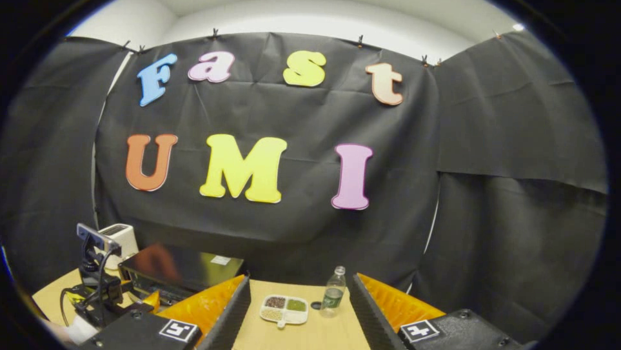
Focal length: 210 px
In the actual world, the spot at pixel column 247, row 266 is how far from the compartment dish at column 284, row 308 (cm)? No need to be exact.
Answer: It comes to 30 centimeters.
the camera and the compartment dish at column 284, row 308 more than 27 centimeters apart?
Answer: yes
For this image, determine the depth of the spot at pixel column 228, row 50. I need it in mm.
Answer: Depth: 791 millimeters.
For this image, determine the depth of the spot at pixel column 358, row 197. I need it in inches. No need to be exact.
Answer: Close to 31 inches.
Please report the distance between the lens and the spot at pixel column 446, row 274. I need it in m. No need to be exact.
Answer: Estimated at 0.61 meters.
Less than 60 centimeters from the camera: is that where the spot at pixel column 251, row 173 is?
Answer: no
